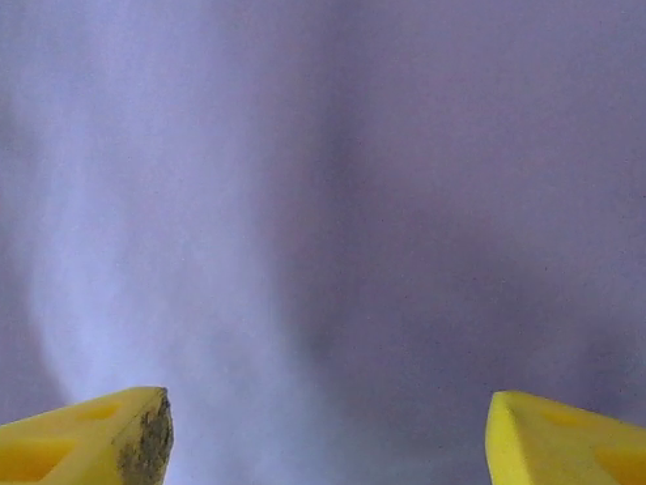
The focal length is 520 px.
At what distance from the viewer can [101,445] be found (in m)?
0.071

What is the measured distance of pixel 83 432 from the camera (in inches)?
2.92

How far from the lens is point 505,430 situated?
0.086 metres

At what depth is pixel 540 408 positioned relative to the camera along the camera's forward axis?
0.271 feet

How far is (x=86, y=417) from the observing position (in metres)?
0.079

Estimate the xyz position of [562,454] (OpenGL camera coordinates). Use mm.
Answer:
(32, -28, -69)

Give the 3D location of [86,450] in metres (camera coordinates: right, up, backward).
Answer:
(-0.032, -0.028, -0.069)

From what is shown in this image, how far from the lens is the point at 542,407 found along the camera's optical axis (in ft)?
0.273

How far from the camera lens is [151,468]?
87 mm

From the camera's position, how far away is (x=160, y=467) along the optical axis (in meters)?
0.091

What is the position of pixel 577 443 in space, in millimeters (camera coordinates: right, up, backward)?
(35, -28, -72)

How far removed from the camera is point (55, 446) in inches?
2.85
